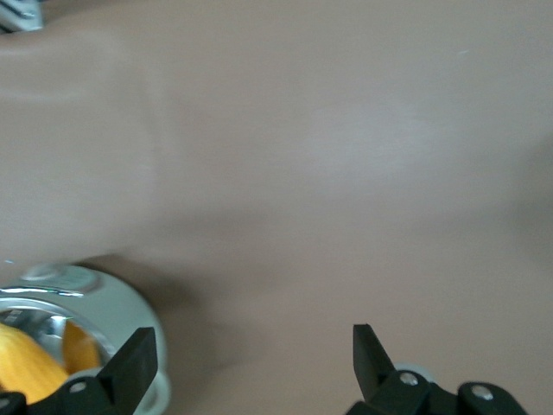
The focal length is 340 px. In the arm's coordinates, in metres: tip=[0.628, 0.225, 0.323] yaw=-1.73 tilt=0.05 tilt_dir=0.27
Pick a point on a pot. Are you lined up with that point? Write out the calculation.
Pot: pixel (95, 290)
Where the gripper would land: (273, 235)
Offset right in the image ~ -0.219 m
Offset up in the image ~ -0.055 m
Image right, in the arm's axes = (cos(yaw), sin(yaw)) = (cos(-1.73), sin(-1.73)) = (-0.159, -0.987)
Image up, in the arm's axes = (-sin(yaw), cos(yaw)) = (0.987, -0.159)
Move = offset right * image right + offset up * image up = -0.219 * (-0.159, -0.987) + (-0.055) * (0.987, -0.159) = (-0.019, 0.225) m
New position = tip + move = (0.628, 0.225) + (-0.019, 0.225) = (0.609, 0.450) m
Distance to move = sqrt((-0.019)**2 + 0.225**2) = 0.226 m
Lined up (within 0.02 m)? 0.226 >= 0.02, so no
